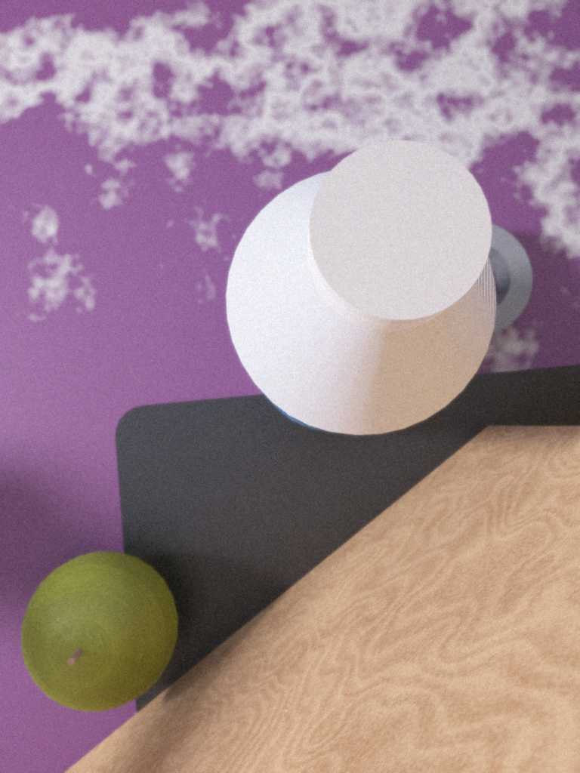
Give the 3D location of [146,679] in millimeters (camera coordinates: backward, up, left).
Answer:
(-260, -114, 56)

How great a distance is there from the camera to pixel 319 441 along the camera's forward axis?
309mm

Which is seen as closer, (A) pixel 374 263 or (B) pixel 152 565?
(A) pixel 374 263

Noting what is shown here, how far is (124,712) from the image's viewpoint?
30.3cm

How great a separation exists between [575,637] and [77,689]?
20.1cm

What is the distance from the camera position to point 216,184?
317 millimetres

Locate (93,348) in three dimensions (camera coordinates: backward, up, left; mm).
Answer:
(-313, 18, 92)

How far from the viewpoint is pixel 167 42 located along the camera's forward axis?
1.055ft

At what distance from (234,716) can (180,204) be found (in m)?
0.222

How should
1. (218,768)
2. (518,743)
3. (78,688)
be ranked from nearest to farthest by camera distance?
(518,743) → (218,768) → (78,688)

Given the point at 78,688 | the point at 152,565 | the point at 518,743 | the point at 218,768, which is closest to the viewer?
the point at 518,743

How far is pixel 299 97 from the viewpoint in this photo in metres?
0.320

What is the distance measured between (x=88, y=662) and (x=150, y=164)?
0.220 metres

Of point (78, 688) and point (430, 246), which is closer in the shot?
point (430, 246)

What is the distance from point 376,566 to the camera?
0.236 metres

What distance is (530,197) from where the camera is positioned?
0.317 m

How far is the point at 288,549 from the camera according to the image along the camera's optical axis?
1.006 ft

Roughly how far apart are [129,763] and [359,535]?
12.7 cm

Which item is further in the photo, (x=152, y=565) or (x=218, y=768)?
(x=152, y=565)

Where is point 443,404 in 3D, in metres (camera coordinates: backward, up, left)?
(-0.168, -0.005, -0.039)

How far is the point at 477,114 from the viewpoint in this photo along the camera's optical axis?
1.047 ft

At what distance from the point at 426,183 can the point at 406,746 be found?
0.098 metres

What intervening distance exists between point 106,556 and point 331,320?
0.598 feet
